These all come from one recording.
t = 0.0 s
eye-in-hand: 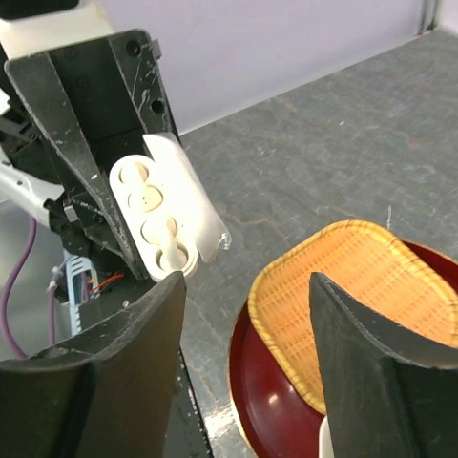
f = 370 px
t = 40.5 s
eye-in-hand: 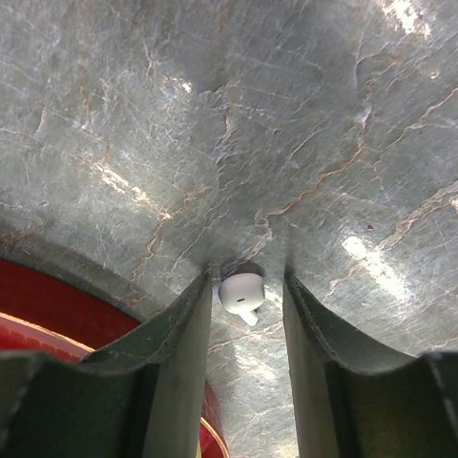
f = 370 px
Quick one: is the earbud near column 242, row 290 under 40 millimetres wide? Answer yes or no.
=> Yes
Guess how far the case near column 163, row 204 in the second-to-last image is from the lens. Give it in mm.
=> The depth is 170 millimetres.
